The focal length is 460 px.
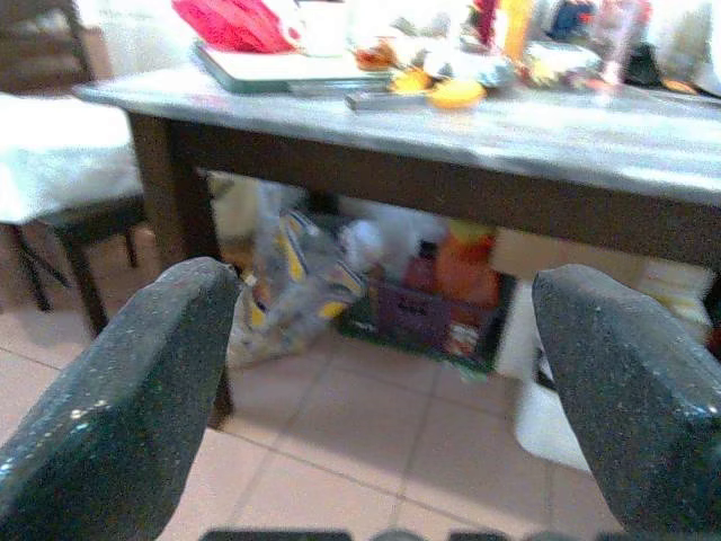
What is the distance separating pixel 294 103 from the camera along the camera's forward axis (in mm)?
565

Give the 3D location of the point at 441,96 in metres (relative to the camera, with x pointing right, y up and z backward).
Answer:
(0.097, 0.208, -0.558)

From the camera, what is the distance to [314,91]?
592 millimetres

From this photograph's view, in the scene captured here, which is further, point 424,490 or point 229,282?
point 424,490

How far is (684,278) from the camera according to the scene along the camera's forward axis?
89.7cm

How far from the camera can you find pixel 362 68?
2.210 ft

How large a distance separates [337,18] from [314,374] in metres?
0.738

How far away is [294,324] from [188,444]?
986mm

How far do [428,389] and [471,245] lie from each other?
1.128 ft

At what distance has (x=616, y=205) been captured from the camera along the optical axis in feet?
1.469

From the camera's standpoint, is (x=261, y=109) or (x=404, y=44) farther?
(x=404, y=44)

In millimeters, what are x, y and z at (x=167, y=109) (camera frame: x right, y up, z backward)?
(-234, 188, -547)

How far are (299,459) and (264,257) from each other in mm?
472

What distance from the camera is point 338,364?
109.8cm

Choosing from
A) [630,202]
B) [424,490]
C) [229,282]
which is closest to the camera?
[229,282]

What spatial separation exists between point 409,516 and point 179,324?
34.70 inches

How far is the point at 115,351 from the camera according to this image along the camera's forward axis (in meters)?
0.063

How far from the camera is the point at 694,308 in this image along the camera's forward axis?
3.013 feet

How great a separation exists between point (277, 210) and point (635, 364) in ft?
3.538

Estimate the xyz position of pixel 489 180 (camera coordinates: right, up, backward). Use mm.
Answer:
(134, 89, -479)

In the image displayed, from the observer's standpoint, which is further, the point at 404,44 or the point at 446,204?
the point at 404,44

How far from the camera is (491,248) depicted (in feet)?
3.316

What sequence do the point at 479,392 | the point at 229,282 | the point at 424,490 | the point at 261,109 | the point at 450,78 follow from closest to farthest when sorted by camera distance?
1. the point at 229,282
2. the point at 261,109
3. the point at 450,78
4. the point at 424,490
5. the point at 479,392
